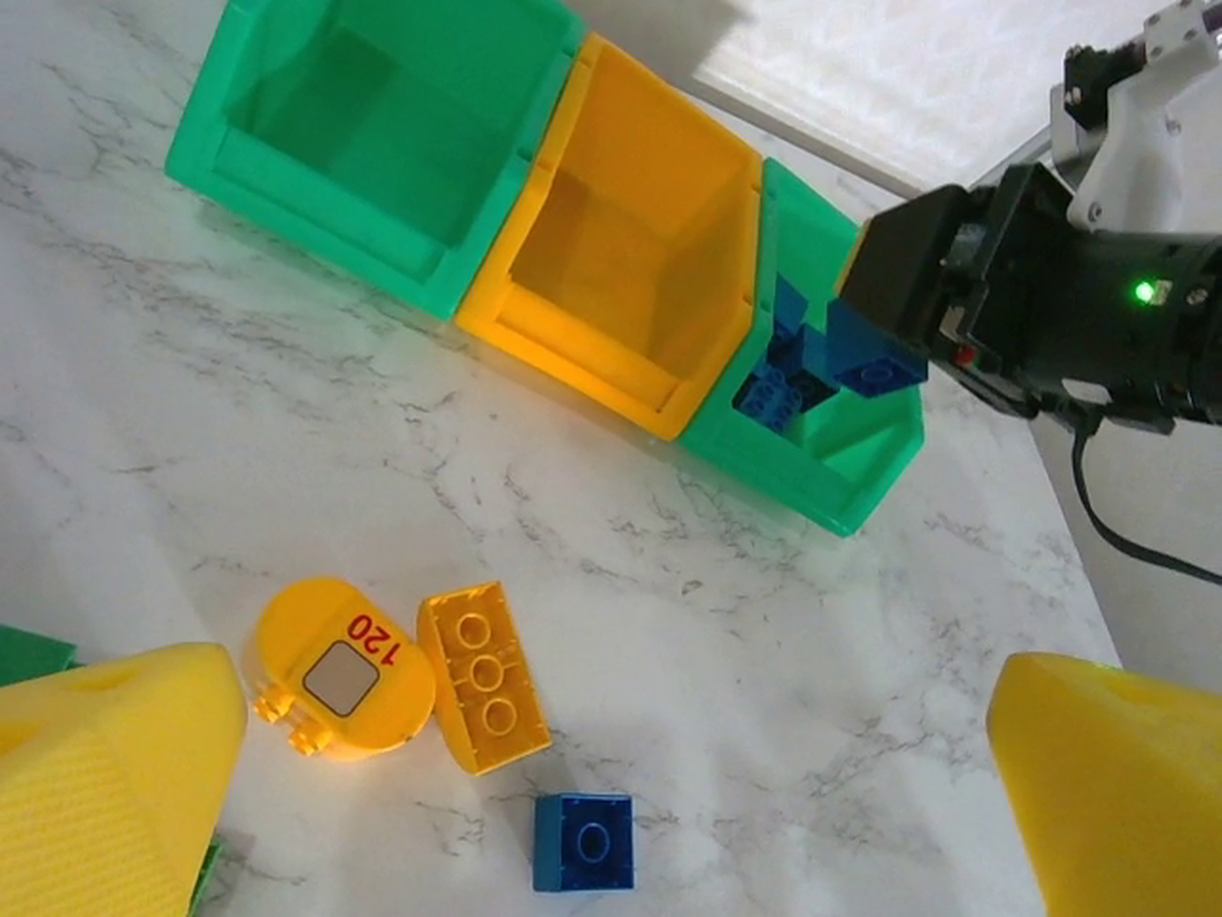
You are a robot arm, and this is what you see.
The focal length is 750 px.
Is the orange bin at (617, 276) too wide to fit between gripper fingers that open to 30 centimetres? Format: JSON
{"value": false}
From the blue lego at (583, 831), in which camera directions and by how much does the orange bin at (617, 276) lie? Left/right, up/down, forward/back please. Report lengths in centimeters. Positive means right and up and forward. Format: JSON
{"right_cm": 1.4, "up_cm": 23.9, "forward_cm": 16.4}
